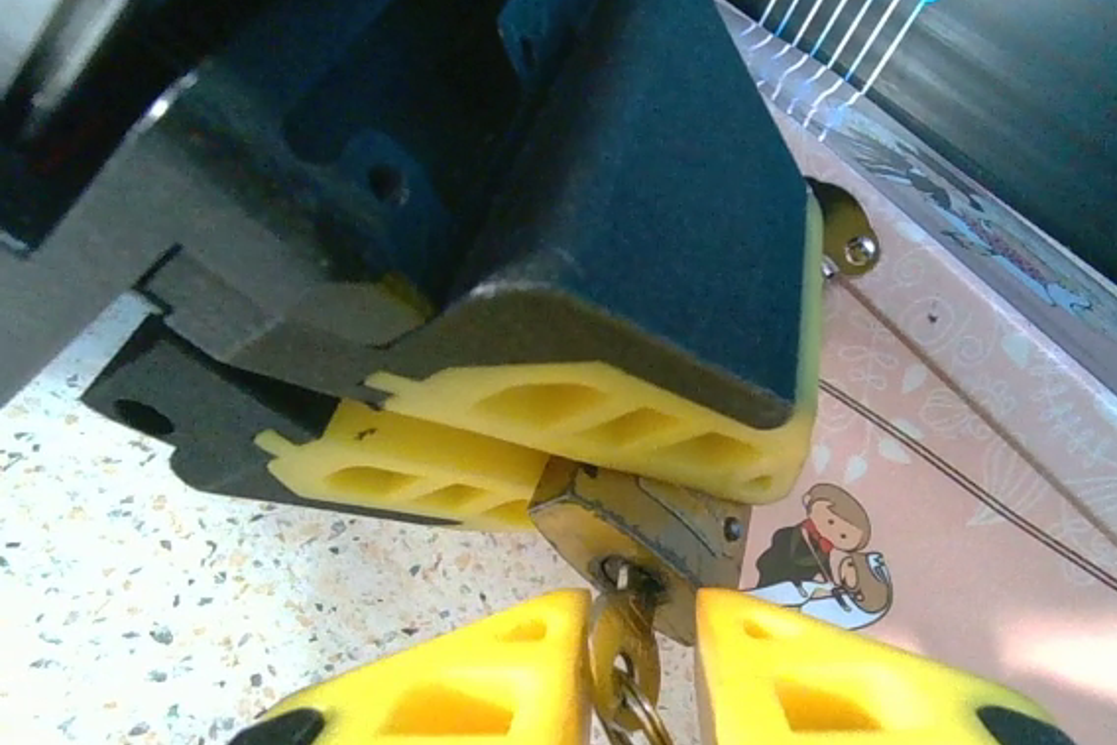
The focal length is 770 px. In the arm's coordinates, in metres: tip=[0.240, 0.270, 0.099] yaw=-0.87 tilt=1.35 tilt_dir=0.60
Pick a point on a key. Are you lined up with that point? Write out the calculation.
Key: at (618, 637)
Going straight down, the gripper lands at: (643, 629)
Offset right in the image ≈ -0.005 m
Offset up in the image ≈ -0.005 m
Image right, in the arm's axes = (cos(yaw), sin(yaw)) = (cos(-0.87), sin(-0.87)) = (0.645, -0.764)
Image up, in the arm's axes = (-sin(yaw), cos(yaw)) = (0.764, 0.645)
Move = offset right · image right + offset up · image up = -0.005 · (0.645, -0.764) + (-0.005) · (0.764, 0.645) = (-0.007, 0.001) m
Target = tip + move = (0.240, 0.270) + (-0.007, 0.001) = (0.233, 0.271) m
Length of the move = √((-0.007)² + 0.001²) = 0.007 m
Lined up (within 0.02 m)? 0.007 < 0.02, so yes
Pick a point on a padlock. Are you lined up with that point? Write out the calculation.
Padlock: at (640, 529)
Going straight down, the gripper lands at: (643, 629)
Offset right in the image ≈ -0.006 m
Offset up in the image ≈ 0.004 m
Image right, in the arm's axes = (cos(yaw), sin(yaw)) = (cos(-0.87), sin(-0.87)) = (0.645, -0.764)
Image up, in the arm's axes = (-sin(yaw), cos(yaw)) = (0.764, 0.645)
Move = offset right · image right + offset up · image up = -0.006 · (0.645, -0.764) + 0.004 · (0.764, 0.645) = (-0.001, 0.007) m
Target = tip + move = (0.240, 0.270) + (-0.001, 0.007) = (0.239, 0.277) m
Length of the move = √((-0.001)² + 0.007²) = 0.007 m
Lined up (within 0.02 m)? 0.007 < 0.02, so yes
